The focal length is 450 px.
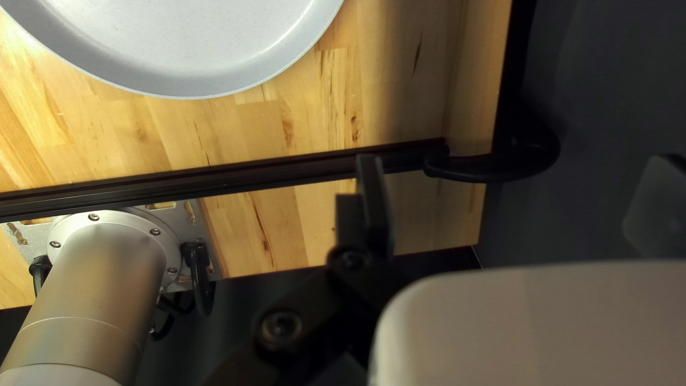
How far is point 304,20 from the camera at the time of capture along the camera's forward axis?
0.33 metres

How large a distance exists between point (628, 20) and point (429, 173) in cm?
18.8

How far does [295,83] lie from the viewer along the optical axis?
363 millimetres

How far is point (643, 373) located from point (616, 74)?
37.2cm

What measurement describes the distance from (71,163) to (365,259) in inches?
14.73

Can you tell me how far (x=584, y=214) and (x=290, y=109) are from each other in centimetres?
29.5

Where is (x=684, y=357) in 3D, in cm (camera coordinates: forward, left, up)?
(6.5, -4.8, -2.3)

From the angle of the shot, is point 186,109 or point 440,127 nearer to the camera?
point 186,109

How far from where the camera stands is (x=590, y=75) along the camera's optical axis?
39.6cm

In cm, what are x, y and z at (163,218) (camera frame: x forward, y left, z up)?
(43.2, 17.6, -2.5)

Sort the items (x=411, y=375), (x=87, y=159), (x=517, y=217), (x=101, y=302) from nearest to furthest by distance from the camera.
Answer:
(x=411, y=375) < (x=101, y=302) < (x=87, y=159) < (x=517, y=217)

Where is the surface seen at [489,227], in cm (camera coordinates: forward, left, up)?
(61.8, -19.7, -4.7)

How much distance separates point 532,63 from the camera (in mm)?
472

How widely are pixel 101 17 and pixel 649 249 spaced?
34.6cm

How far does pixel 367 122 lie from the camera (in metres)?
0.40

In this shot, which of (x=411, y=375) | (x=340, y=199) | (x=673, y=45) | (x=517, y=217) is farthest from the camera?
(x=517, y=217)

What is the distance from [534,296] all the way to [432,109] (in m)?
0.34

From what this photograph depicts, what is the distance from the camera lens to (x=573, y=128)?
1.404 ft

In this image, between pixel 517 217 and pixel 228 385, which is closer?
pixel 228 385

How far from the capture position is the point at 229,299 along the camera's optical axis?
69.1 centimetres

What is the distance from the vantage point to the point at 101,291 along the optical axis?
0.36 metres

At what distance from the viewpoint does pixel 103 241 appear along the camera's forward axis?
39.2cm

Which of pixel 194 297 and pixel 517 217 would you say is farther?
pixel 517 217
